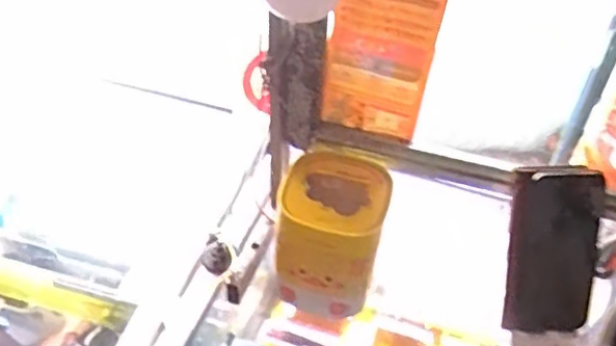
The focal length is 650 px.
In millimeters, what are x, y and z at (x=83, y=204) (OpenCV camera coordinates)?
(-432, 60, 1259)

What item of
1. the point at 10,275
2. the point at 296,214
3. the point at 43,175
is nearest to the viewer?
the point at 296,214

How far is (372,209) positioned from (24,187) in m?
0.847

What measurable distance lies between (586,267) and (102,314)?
1.948ft

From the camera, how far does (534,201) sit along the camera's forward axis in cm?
60.3

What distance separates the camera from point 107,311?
2.805 ft

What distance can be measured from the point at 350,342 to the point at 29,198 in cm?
66.8

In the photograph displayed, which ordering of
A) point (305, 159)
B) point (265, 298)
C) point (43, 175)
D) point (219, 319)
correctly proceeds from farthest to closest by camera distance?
point (43, 175), point (265, 298), point (219, 319), point (305, 159)

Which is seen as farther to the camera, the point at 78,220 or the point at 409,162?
the point at 78,220

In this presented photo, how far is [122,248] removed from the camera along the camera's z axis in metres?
1.278

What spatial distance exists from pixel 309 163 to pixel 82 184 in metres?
0.738

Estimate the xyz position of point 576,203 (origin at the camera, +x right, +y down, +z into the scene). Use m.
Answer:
(0.253, 0.028, 0.605)

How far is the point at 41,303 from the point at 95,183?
16.56 inches

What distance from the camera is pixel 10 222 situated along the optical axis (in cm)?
124.9

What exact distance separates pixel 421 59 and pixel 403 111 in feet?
0.216

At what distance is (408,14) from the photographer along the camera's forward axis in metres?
0.559

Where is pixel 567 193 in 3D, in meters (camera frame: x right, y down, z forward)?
(0.244, 0.020, 0.601)

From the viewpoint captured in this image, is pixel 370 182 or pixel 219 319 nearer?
pixel 370 182

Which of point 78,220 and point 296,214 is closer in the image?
point 296,214

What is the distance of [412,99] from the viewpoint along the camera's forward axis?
628mm

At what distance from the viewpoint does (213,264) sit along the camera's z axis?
0.715 m

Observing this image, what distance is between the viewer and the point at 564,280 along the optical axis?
0.628 meters

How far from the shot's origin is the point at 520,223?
1.999ft
